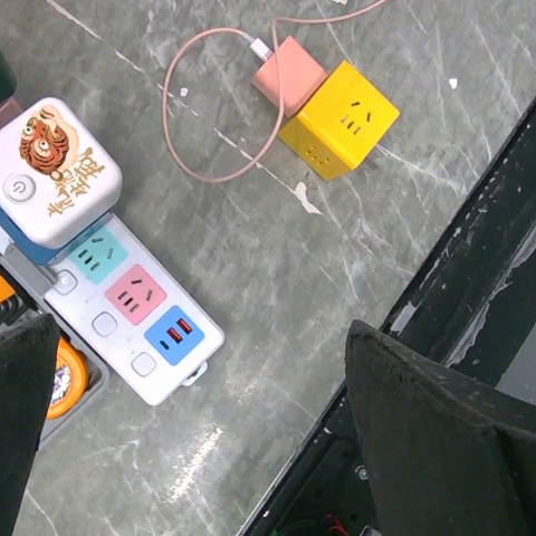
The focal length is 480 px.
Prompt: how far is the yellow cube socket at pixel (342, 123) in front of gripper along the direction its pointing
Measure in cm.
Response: around 22.6 centimeters

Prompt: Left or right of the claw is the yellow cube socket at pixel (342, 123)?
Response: right

